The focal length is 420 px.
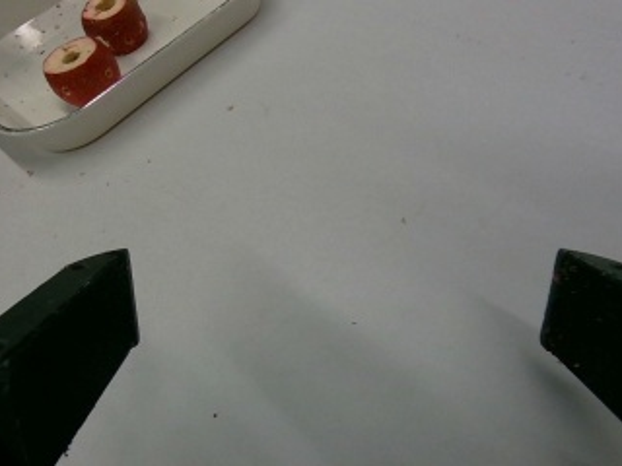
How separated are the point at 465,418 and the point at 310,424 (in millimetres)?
37

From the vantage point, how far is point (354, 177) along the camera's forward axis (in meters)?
0.14

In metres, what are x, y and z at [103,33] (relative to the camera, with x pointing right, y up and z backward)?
(-0.099, 0.096, -0.198)

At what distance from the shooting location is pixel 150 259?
14.0cm

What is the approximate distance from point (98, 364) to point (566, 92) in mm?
166

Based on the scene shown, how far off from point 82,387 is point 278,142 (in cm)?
11.4

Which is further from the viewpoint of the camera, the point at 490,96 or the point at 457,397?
the point at 490,96

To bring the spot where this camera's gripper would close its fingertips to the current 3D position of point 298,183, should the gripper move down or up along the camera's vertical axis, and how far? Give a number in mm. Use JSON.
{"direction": "up", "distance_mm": 24}

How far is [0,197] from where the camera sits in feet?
0.56

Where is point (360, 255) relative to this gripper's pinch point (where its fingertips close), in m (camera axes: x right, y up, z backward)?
(0.009, 0.000, -0.016)

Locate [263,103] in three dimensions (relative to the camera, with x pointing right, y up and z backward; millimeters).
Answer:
(-20, 54, -175)

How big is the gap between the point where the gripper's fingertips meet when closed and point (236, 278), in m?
0.04

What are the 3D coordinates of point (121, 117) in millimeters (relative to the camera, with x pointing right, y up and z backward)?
(-82, 50, -180)

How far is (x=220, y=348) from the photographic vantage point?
11.9cm

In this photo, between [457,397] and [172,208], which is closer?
[457,397]

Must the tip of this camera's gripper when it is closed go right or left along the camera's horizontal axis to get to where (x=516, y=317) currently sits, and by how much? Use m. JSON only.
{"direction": "right", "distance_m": 0.048}

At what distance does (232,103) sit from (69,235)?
0.08 metres

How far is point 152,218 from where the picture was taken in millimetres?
150

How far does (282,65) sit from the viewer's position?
0.19 meters

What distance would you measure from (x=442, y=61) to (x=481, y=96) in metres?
0.03

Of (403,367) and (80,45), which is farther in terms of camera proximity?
(80,45)

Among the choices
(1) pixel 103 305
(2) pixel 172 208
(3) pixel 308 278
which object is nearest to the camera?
(1) pixel 103 305

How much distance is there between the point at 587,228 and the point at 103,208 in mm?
161

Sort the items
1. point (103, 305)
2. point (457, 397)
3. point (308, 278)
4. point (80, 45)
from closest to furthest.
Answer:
point (103, 305) → point (457, 397) → point (308, 278) → point (80, 45)

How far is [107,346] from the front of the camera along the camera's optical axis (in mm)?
74

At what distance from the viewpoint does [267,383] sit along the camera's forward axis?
0.11 m

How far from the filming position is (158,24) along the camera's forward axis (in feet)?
0.72
